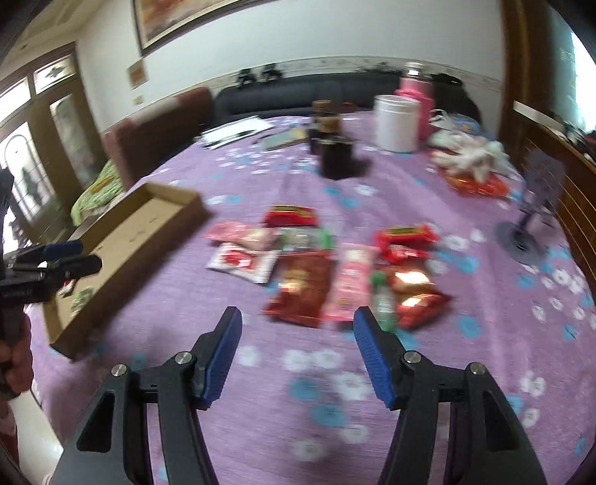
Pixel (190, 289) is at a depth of 22.8 centimeters.
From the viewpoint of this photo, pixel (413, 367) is 6.7 centimeters away.
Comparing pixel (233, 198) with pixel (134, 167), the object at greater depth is pixel (134, 167).
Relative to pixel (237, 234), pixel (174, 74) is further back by 128.5 centimeters.
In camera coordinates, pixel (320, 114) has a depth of 46.4 centimeters.
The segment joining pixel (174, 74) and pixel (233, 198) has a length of 219.1 centimeters.
